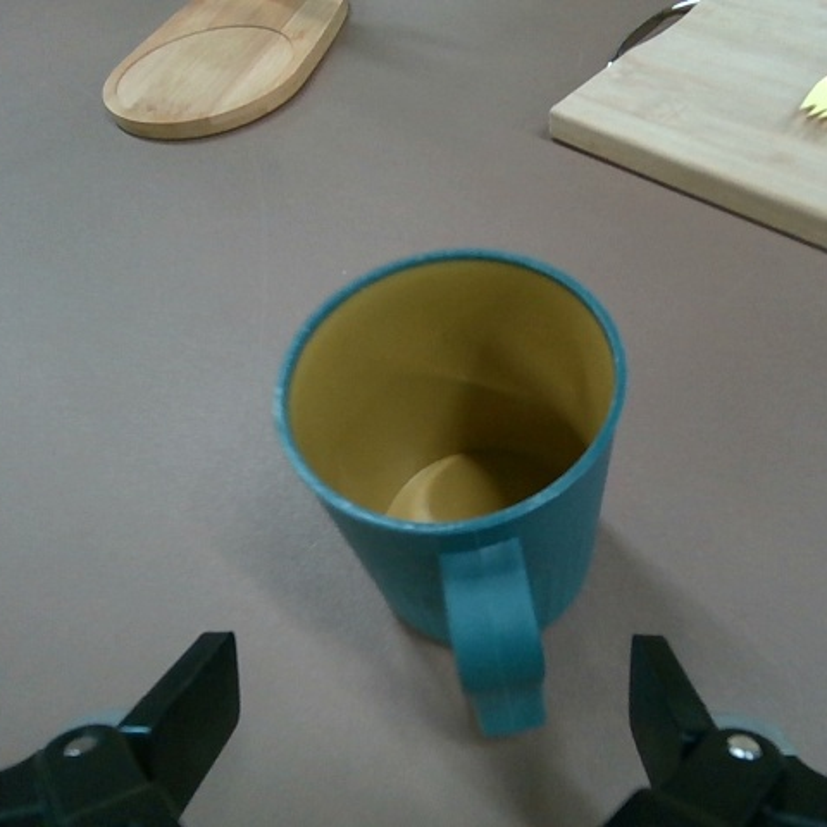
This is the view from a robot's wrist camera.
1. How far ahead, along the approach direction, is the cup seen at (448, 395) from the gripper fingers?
Approx. 0.06 m.
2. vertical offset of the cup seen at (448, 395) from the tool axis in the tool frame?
It's 0.07 m up.
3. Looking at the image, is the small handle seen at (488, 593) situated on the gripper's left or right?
Right, I think.
